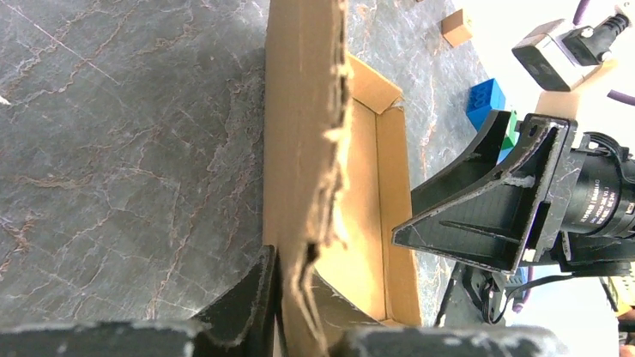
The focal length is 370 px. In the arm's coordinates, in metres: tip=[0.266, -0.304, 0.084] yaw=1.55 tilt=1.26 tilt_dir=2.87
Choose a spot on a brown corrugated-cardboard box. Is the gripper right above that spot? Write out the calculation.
Brown corrugated-cardboard box: pixel (335, 154)
Going straight down, the gripper lands at: (199, 272)
Gap right in the picture: about -0.042 m (measured parallel to the ground, though from here the point appears right of the landing spot)
Gap up in the picture: about 0.004 m
Picture right, in the arm's axes = (cos(yaw), sin(yaw)) = (cos(1.55), sin(1.55)) = (0.021, 1.000)
Picture up, in the arm's axes = (-sin(yaw), cos(yaw)) = (-1.000, 0.021)
Move = gap right * picture right + gap up * picture up = -0.042 * (0.021, 1.000) + 0.004 * (-1.000, 0.021) = (-0.005, -0.042) m
New position = tip + move = (0.266, -0.304) + (-0.005, -0.042) = (0.261, -0.346) m
Length of the move = sqrt((-0.005)^2 + (-0.042)^2) = 0.042 m
Lined up (within 0.02 m)? 0.042 >= 0.02, so no
